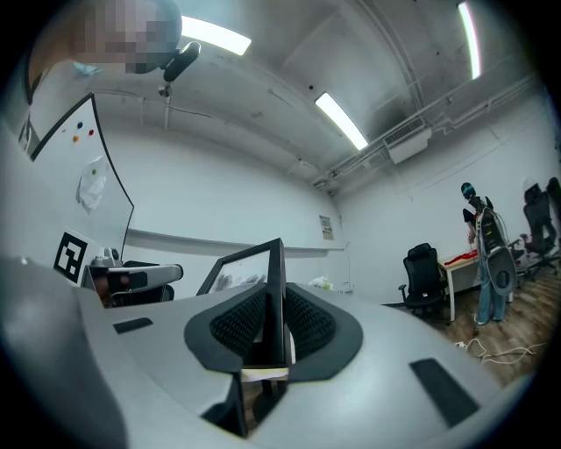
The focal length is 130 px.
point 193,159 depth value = 61.6 inches
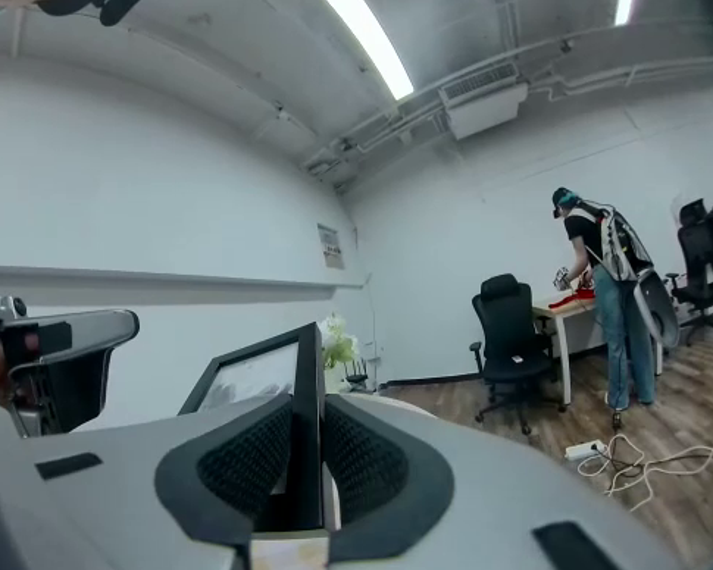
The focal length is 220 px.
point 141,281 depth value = 36.0 inches
